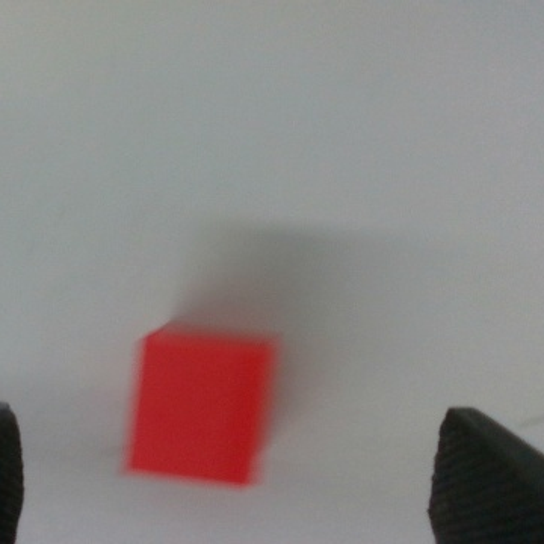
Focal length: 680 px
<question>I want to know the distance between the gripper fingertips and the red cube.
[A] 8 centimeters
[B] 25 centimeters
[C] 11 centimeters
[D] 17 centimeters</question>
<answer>C</answer>
